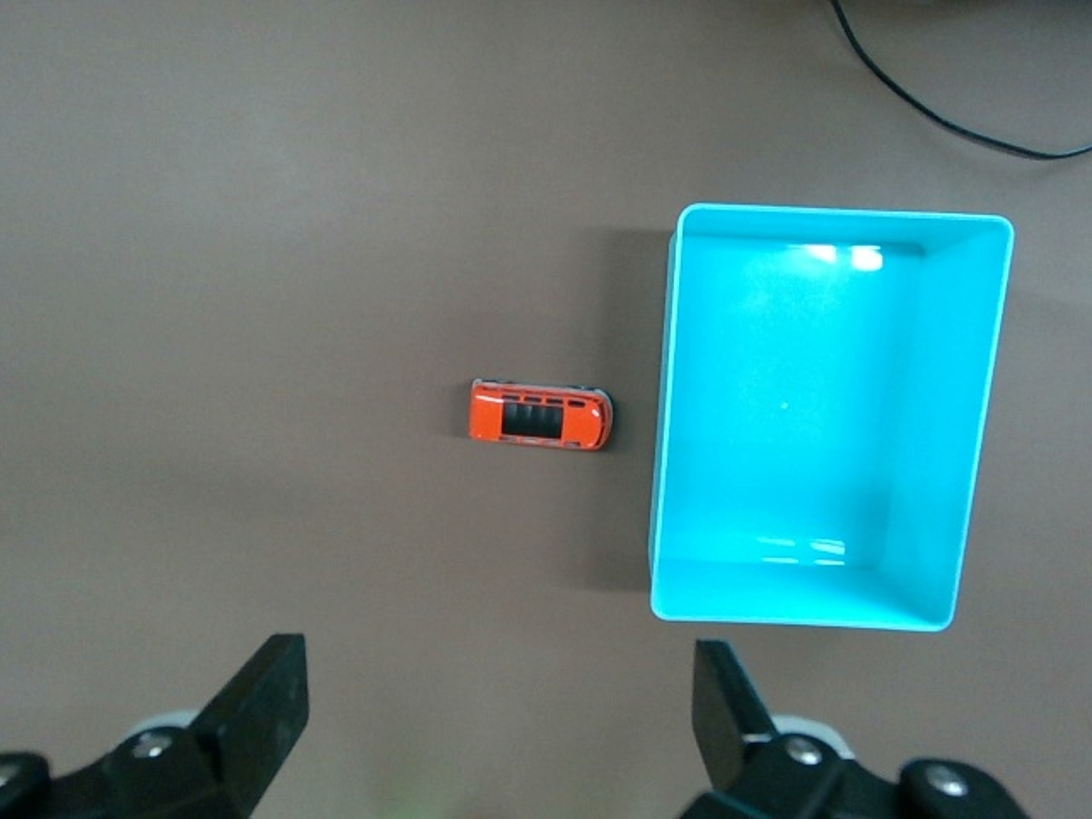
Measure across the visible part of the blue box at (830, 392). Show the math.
Real span: about 31.8 cm
Edges: (814, 624), (843, 210)
Span in pixels = sqrt((843 - 814)^2 + (624 - 210)^2) = 415 px
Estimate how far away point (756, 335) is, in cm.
58.4
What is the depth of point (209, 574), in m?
0.639
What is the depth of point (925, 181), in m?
0.558
